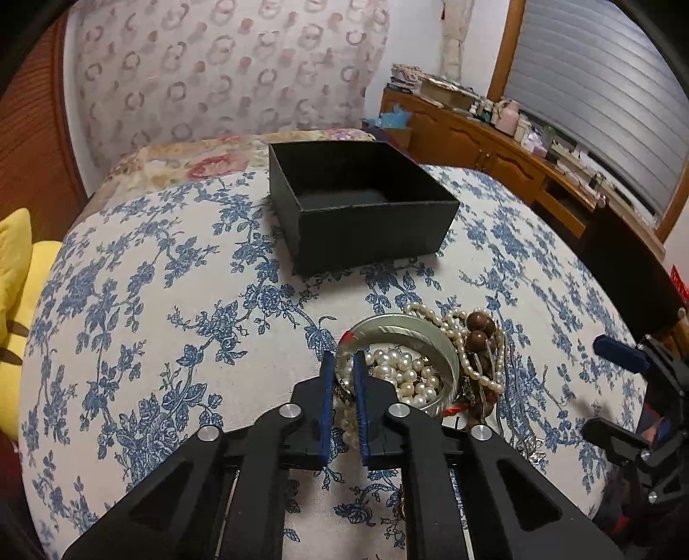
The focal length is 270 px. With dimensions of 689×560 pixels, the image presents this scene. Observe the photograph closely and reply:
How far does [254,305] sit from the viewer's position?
170 mm

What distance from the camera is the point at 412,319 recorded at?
164 mm

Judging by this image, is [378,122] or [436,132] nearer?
[436,132]

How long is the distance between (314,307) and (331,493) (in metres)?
0.12

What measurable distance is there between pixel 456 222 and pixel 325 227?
185 mm

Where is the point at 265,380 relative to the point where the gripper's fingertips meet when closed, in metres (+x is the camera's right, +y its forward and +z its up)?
(-0.044, 0.008, -0.014)

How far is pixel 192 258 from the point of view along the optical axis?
18.7 cm

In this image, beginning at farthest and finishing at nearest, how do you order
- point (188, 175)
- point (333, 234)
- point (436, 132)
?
1. point (436, 132)
2. point (188, 175)
3. point (333, 234)

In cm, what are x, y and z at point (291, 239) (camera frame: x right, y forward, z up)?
(-3.8, 18.7, 3.9)

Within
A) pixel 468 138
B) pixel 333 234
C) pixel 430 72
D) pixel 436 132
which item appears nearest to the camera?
pixel 333 234

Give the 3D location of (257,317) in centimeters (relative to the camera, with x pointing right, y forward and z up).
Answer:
(-5.6, 16.4, -1.5)

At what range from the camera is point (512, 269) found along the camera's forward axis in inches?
9.27

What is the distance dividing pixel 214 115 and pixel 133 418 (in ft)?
6.64

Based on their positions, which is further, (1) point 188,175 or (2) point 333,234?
(1) point 188,175

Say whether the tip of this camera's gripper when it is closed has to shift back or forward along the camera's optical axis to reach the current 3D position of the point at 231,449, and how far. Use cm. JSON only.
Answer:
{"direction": "back", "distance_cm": 6.7}

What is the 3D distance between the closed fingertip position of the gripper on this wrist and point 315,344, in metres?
0.03

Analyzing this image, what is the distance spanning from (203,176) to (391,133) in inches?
52.56

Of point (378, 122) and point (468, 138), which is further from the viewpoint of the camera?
point (378, 122)

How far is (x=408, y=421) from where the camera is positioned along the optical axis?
0.07 metres

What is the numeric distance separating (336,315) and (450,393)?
0.09 m

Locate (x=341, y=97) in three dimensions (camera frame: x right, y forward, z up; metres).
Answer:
(-0.020, 1.654, 1.523)

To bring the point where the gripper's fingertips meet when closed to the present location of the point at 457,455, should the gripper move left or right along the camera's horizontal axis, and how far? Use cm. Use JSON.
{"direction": "right", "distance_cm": 3.3}

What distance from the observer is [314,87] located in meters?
1.53

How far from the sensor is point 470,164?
1.30m

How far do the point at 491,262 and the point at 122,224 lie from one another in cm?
39.3

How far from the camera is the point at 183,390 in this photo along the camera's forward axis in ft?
0.41

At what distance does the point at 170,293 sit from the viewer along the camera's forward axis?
16.4 centimetres
